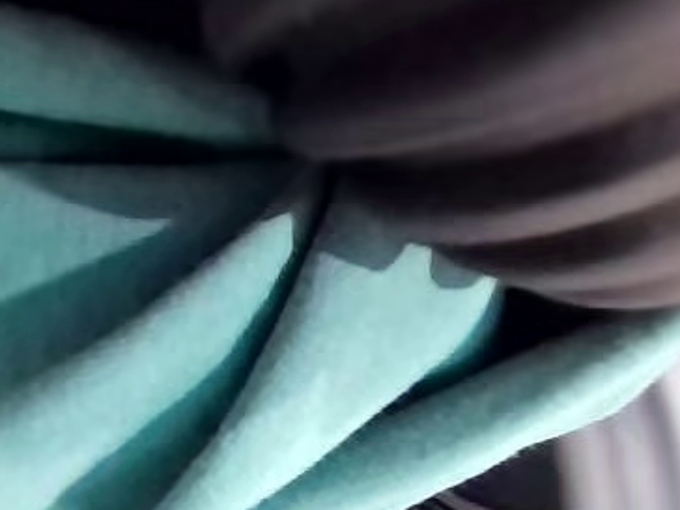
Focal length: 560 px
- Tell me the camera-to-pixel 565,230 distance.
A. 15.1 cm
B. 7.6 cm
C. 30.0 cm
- B. 7.6 cm
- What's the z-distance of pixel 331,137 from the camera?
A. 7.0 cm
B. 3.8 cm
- A. 7.0 cm
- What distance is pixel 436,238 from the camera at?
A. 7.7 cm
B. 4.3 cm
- A. 7.7 cm
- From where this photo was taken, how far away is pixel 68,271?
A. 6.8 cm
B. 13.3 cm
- A. 6.8 cm
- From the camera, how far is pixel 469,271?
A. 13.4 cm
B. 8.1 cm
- B. 8.1 cm
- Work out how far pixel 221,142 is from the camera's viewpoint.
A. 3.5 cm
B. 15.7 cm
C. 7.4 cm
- C. 7.4 cm
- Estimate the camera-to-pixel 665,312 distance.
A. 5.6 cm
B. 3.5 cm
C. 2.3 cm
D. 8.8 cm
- D. 8.8 cm
